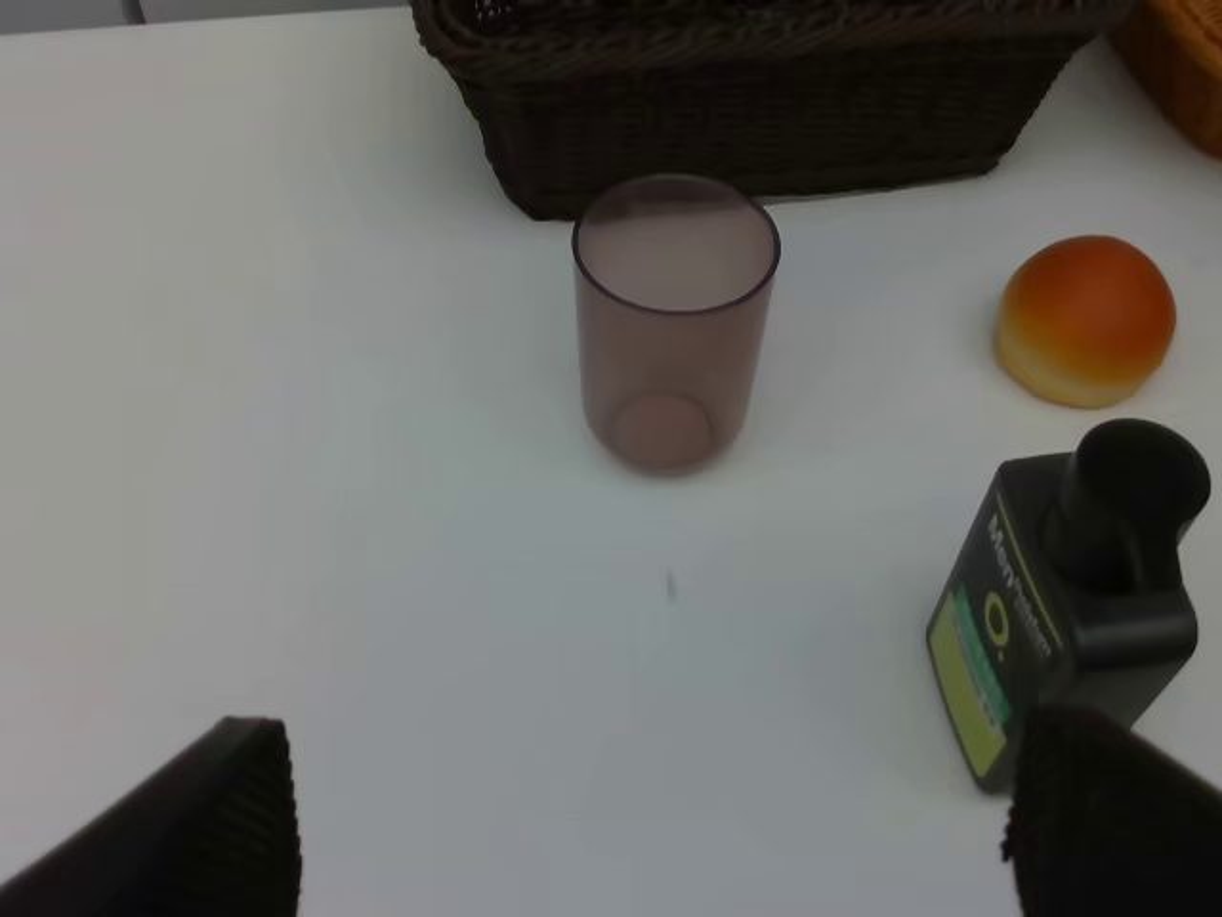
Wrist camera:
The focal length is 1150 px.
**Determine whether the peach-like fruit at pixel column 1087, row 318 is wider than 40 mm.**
Yes.

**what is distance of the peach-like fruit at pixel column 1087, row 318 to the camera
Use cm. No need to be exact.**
43 cm.

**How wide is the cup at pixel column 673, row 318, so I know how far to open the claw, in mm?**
62 mm.

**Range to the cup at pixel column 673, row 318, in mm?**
353 mm.

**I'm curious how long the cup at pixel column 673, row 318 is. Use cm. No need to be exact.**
11 cm.

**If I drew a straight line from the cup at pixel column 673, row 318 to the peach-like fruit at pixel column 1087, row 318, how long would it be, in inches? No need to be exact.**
7 in.

